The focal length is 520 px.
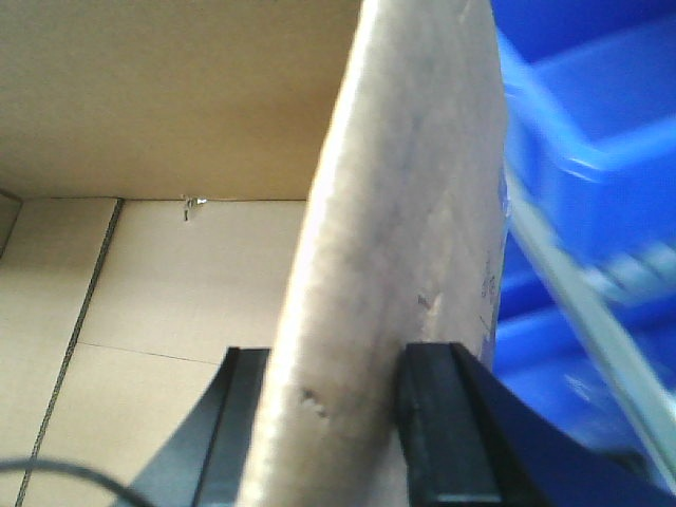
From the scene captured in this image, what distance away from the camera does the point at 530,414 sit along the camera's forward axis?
80 millimetres

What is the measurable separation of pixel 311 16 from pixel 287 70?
0.116ft

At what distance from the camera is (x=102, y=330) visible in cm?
38.9

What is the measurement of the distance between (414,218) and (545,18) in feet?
2.370

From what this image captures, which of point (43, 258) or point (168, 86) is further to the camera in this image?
point (43, 258)

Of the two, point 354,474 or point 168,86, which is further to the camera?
point 168,86

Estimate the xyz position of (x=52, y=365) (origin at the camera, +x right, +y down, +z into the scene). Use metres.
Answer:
(-0.209, 0.096, 0.390)

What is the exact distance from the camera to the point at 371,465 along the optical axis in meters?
0.090

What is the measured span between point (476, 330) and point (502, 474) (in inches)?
4.52

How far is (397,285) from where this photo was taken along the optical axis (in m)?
0.100

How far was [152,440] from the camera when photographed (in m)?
0.340

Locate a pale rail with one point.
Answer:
(571, 286)

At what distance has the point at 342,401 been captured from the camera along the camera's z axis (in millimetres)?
79

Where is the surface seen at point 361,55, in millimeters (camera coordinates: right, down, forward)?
(4, -31, 91)

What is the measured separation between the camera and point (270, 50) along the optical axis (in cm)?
22.9

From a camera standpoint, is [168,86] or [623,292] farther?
[623,292]

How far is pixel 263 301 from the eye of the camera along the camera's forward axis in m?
0.355

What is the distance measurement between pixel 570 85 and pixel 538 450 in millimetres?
747
